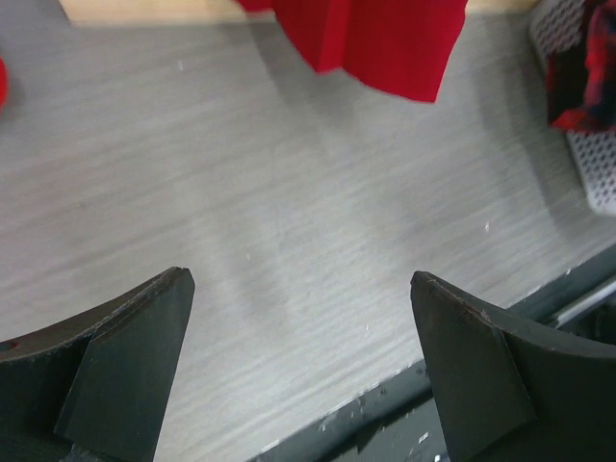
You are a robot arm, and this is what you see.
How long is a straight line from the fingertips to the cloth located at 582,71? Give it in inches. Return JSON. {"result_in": 16.4}
